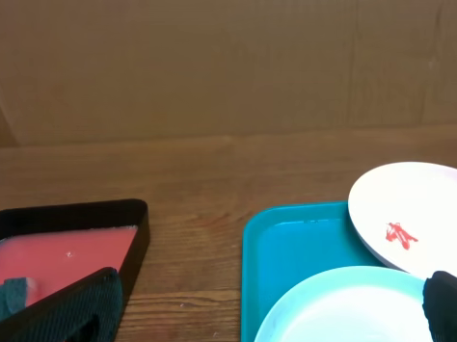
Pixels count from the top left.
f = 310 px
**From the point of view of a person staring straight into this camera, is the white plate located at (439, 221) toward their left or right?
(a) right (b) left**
b

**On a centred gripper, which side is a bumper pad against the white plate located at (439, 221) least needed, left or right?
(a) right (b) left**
b

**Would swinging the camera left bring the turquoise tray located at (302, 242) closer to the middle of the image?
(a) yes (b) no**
b

